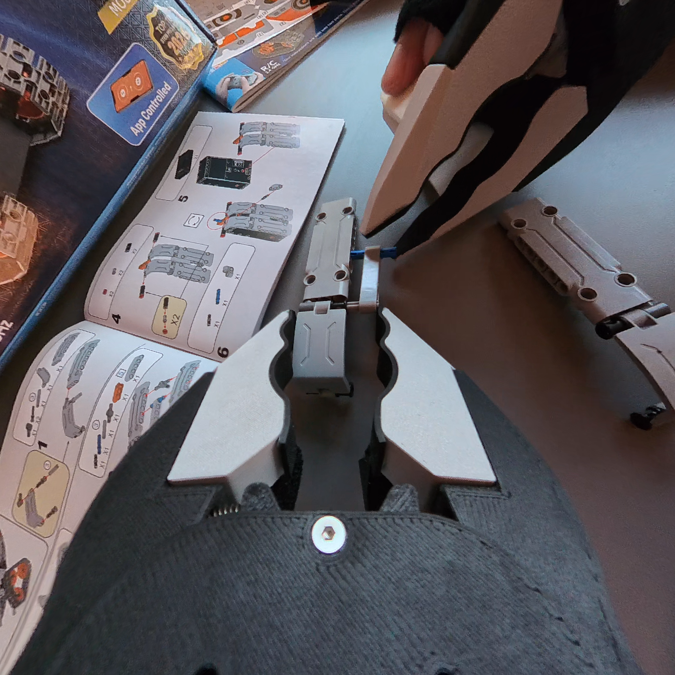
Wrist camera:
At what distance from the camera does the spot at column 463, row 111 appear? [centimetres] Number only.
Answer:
10.7
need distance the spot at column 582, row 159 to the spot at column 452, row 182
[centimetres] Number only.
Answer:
8.5
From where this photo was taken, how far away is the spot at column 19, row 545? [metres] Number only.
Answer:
0.150
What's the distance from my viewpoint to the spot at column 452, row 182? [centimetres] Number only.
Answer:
14.0
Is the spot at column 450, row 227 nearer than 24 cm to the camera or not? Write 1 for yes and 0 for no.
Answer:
1
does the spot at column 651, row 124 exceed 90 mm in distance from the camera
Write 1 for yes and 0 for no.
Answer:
1
